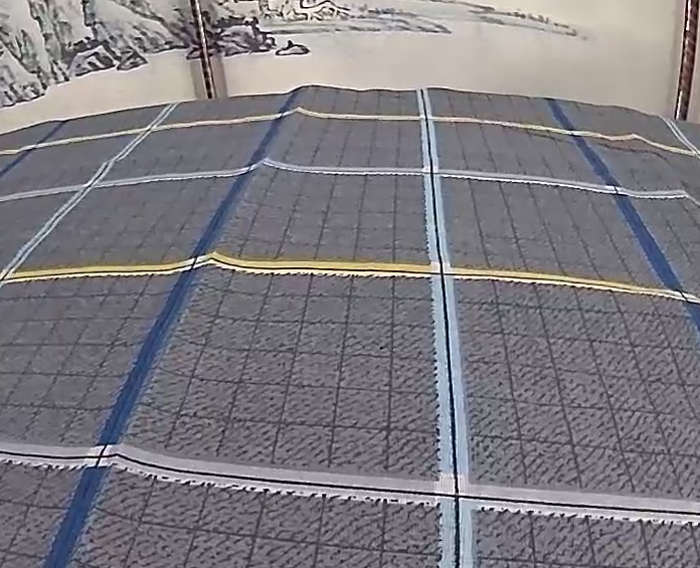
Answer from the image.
### Which one's further back, the checked tablecloth seen at (364, 398) or the spot at (345, 81)?
spot at (345, 81)

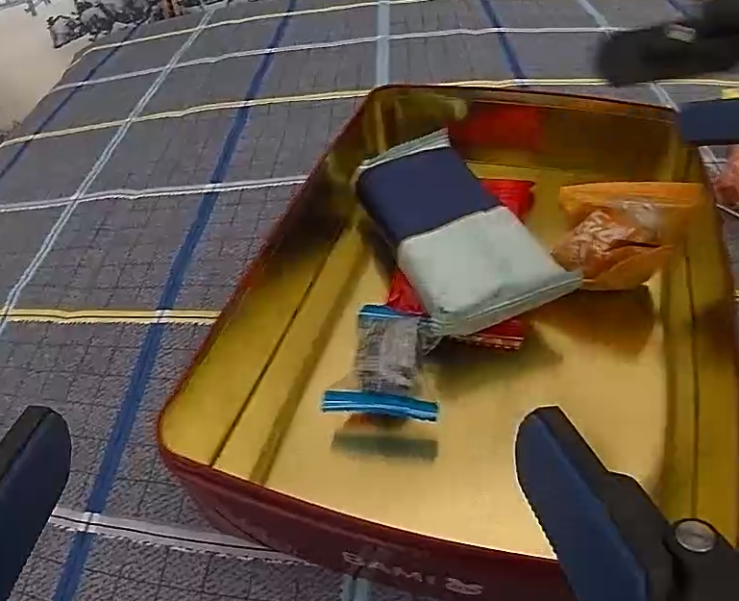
### Which one's further back, the spot at (333, 215) or the small blue-ended wrapper seen at (384, 365)?
spot at (333, 215)

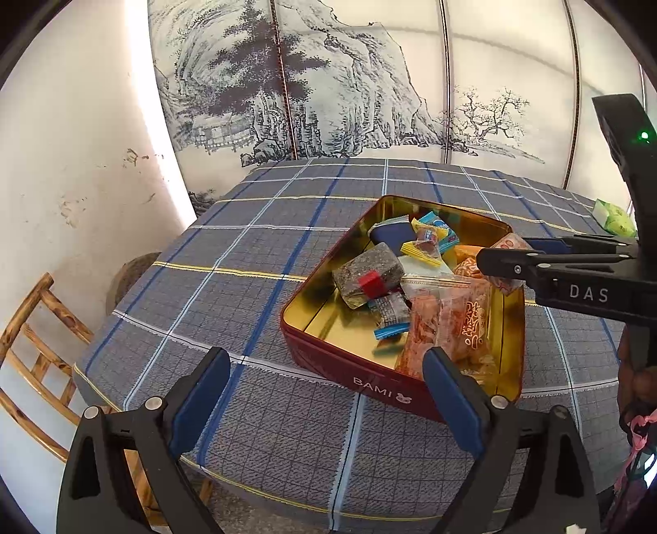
### Which one's further back, the painted screen seen at (328, 82) or the grey sesame block seen at (362, 271)?
painted screen

